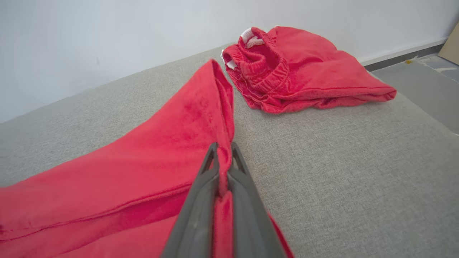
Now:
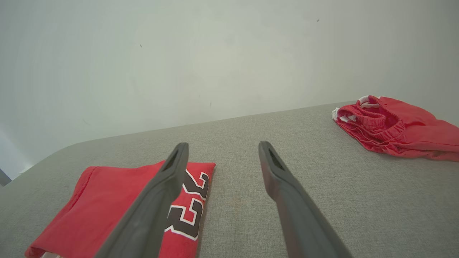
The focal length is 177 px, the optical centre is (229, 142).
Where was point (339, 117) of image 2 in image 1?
[226, 63]
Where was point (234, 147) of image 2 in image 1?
[92, 131]
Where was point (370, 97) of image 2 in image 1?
[253, 30]
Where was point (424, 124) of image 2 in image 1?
[320, 59]
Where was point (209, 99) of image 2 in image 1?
[92, 55]
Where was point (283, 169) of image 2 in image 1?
on the gripper
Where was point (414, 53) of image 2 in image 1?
out of view
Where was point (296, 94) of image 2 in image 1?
[202, 33]
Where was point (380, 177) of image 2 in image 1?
[254, 148]
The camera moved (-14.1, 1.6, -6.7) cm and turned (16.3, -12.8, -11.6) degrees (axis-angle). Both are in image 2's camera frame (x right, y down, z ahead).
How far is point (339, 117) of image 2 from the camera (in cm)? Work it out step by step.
Same point in image 1: (226, 63)
Lens distortion: small
Without the rotation = (226, 63) rotated by (-16.3, 12.8, 11.6) degrees = (275, 121)
Disparity in x = 275 - 339 = -64 px
Pixels from centre = 275 - 229 = 46 px
Depth = (focal length * move right - pixels from centre * move ahead) / disparity = (177 * (-14.1) - 46 * (-6.7)) / (-64) = (-2495.7 - (-308.2)) / (-64) = -2187.5 / (-64) = 34.2 cm
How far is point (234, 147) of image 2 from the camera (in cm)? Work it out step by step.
Same point in image 1: (92, 131)
Lens distortion: small
Without the rotation = (92, 131) rotated by (-16.3, 12.8, 11.6) degrees = (146, 159)
Disparity in x = 146 - 234 = -88 px
Pixels from centre = 146 - 229 = -83 px
Depth = (focal length * move right - pixels from centre * move ahead) / disparity = (177 * (-14.1) - (-83) * (-6.7)) / (-88) = (-2495.7 - 556.1) / (-88) = -3051.8 / (-88) = 34.7 cm
